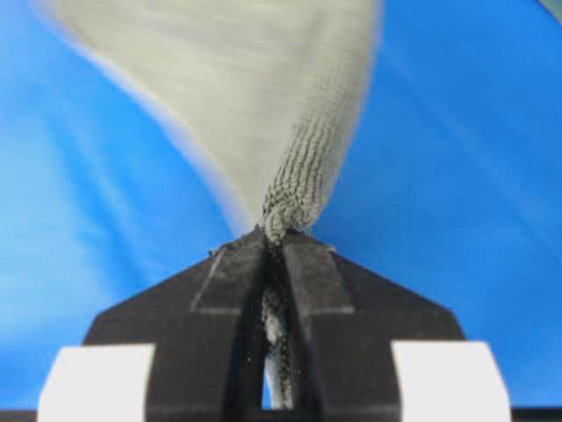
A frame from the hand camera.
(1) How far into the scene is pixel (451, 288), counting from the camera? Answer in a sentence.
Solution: The distance from the camera to pixel (451, 288) is 0.410 m.
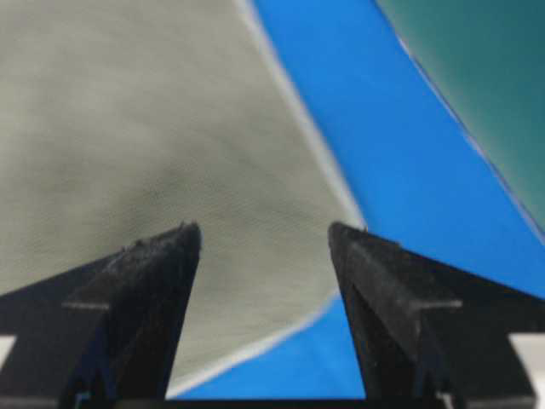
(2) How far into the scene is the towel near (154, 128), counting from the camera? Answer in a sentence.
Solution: The distance from the camera to the towel near (154, 128) is 0.291 m.
